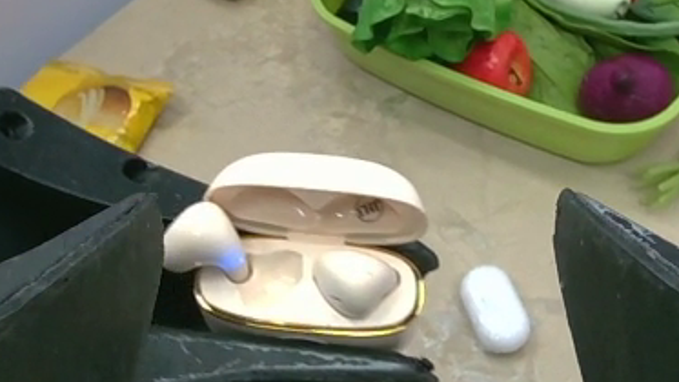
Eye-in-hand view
the white oval pebble width (real): 4 cm
the lid width, estimated: 2 cm
farther of the lid and the white oval pebble: the white oval pebble
the lid tip-to-tip length: 5 cm
longest side of the white oval pebble: 6 cm
the charging case camera range: 17 cm
